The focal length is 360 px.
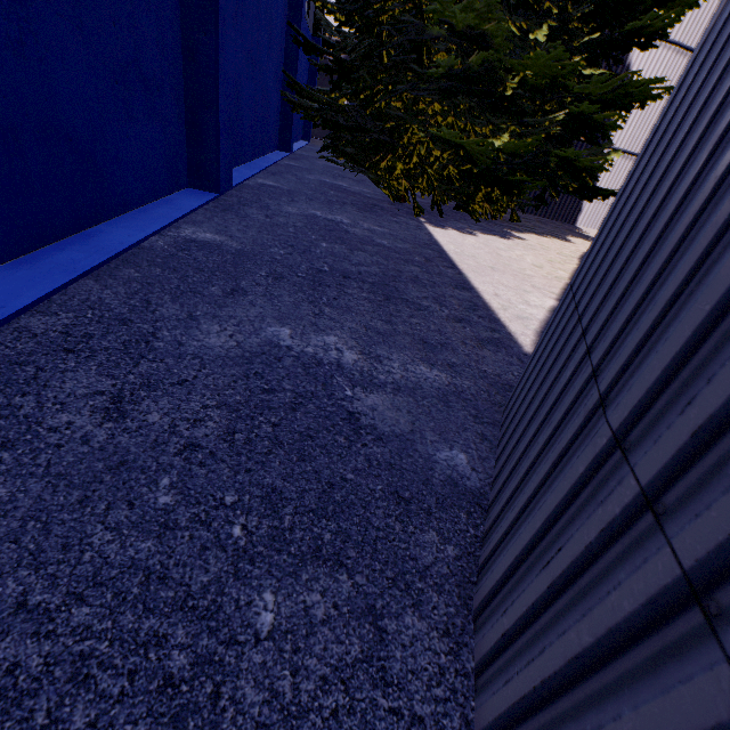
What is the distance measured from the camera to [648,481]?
30.1 inches

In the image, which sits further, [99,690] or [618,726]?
[99,690]

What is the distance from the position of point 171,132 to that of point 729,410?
669 cm

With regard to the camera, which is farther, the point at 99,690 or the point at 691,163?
the point at 691,163

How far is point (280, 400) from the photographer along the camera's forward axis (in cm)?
224

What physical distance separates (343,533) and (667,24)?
12.6 m

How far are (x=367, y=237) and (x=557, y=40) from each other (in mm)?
6837

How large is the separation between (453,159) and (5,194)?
301 inches

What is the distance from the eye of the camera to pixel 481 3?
5.93 m

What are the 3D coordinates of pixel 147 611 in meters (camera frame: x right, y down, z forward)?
(-0.73, 0.83, 1.22)

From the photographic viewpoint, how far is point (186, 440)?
1844 millimetres

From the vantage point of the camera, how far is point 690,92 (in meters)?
1.43

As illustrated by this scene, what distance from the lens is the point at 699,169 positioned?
105cm

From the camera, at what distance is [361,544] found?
1579 mm

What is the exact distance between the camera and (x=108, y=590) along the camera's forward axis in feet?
4.11

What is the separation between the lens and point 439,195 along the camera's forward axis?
9281 millimetres

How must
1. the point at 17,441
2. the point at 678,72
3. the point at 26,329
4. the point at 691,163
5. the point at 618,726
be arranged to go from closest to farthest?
the point at 618,726 → the point at 691,163 → the point at 17,441 → the point at 26,329 → the point at 678,72

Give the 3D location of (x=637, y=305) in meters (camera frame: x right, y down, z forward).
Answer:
(0.81, -0.18, 1.09)

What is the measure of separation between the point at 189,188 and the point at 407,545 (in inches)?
261

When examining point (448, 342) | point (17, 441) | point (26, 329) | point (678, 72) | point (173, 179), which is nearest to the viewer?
point (17, 441)

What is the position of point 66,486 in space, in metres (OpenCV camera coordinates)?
(-1.24, 0.51, 1.52)

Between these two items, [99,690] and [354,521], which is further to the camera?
[354,521]

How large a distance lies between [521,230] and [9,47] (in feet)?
35.0
